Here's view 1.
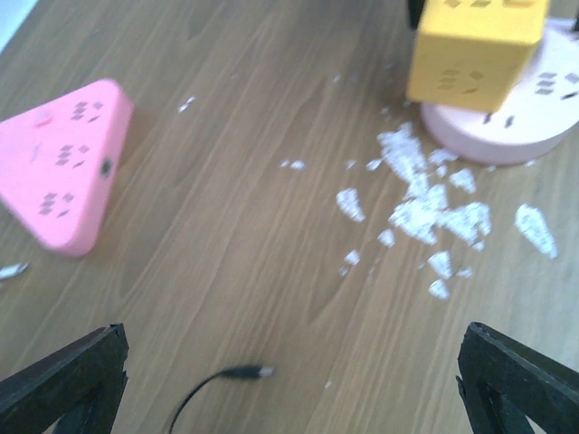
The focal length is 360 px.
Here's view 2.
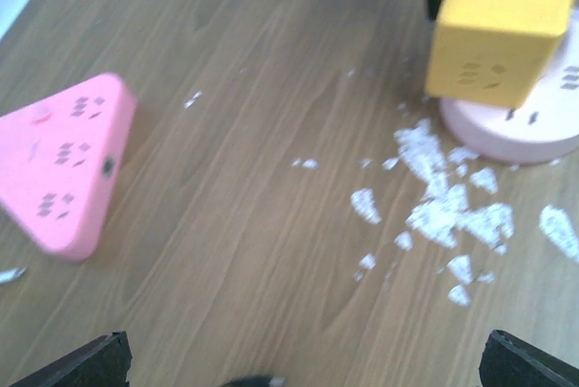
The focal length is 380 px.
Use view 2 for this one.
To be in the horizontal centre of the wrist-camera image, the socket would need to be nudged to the right.
